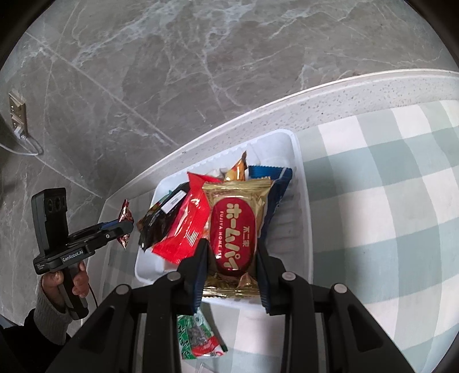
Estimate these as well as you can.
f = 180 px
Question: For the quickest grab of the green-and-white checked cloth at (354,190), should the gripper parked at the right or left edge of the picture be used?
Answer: right

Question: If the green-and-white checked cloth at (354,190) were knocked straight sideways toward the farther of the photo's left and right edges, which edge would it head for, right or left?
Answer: left

